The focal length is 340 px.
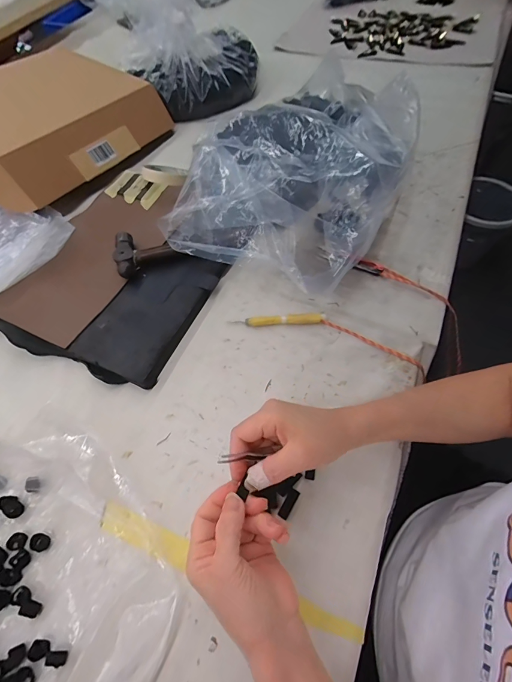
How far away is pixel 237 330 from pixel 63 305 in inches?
9.67

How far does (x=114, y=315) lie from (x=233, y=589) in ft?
1.150

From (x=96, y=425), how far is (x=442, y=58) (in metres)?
1.193

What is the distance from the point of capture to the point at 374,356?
42.4 cm

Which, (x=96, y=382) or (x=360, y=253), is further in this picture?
(x=360, y=253)

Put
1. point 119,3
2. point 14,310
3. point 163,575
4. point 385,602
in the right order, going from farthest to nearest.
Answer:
1. point 119,3
2. point 14,310
3. point 385,602
4. point 163,575

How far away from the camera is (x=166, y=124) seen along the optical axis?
75.2 centimetres

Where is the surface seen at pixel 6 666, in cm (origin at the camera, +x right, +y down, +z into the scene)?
(-21.0, 27.5, 28.7)

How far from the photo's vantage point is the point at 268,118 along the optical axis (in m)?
0.576

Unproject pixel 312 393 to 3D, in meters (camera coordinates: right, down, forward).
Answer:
(0.067, 0.062, 0.405)

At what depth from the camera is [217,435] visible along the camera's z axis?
0.383 metres

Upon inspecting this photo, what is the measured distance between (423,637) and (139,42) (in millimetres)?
1153

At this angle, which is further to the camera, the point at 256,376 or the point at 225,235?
the point at 225,235

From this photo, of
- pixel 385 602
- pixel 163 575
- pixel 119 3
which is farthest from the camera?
pixel 119 3

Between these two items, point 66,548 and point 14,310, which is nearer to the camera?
point 66,548

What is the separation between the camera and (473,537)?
29.9 cm

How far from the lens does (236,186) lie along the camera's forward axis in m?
0.515

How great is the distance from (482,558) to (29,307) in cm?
57.4

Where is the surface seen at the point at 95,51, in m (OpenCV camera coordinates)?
(-0.506, -0.912, 1.073)

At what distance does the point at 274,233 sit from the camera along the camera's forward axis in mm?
477

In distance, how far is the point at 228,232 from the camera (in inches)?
19.24

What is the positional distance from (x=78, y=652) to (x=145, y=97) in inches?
34.31

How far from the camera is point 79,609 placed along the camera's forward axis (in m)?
0.309
